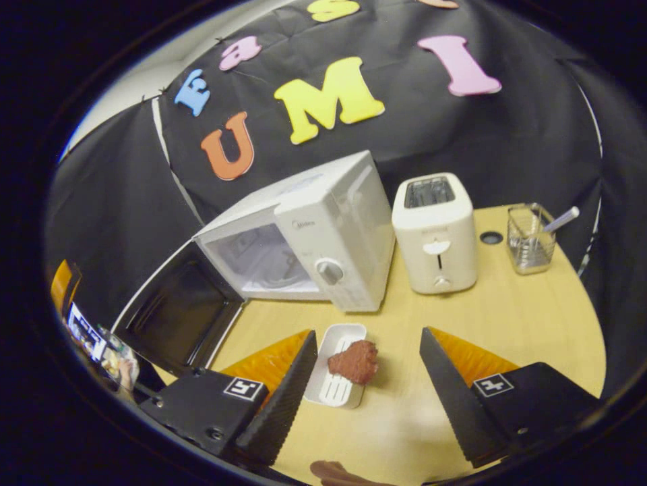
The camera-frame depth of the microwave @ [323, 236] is 281 millimeters.
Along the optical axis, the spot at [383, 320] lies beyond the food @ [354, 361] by 139 millimeters.
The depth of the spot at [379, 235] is 410 millimeters.
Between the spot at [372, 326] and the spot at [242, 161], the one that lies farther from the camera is the spot at [242, 161].
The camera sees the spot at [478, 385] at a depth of 51 millimeters.
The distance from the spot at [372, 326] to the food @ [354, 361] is 144 millimeters.
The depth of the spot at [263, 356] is 103 millimeters.
